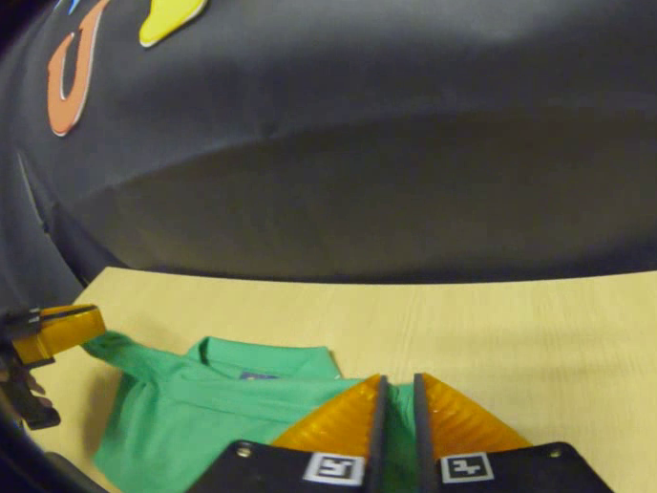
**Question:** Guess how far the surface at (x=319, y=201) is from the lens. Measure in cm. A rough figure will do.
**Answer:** 27 cm

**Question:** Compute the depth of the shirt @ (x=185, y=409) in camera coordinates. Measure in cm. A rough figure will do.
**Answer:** 21 cm

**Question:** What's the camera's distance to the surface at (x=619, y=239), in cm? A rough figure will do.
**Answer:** 18 cm

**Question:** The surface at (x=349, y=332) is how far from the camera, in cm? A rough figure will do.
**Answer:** 26 cm

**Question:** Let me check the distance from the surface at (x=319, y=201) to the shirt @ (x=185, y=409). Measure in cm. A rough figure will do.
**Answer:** 25 cm

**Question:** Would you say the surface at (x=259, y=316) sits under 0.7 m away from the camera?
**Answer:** Yes

